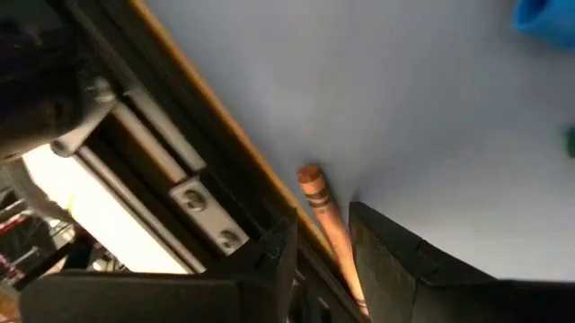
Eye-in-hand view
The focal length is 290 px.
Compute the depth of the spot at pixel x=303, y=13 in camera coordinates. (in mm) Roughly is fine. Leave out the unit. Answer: 84
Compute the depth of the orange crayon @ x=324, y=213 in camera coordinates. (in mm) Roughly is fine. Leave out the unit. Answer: 115
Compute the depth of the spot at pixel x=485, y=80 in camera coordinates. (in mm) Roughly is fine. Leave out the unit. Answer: 75
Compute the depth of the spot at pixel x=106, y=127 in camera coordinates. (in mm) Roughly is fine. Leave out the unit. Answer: 115
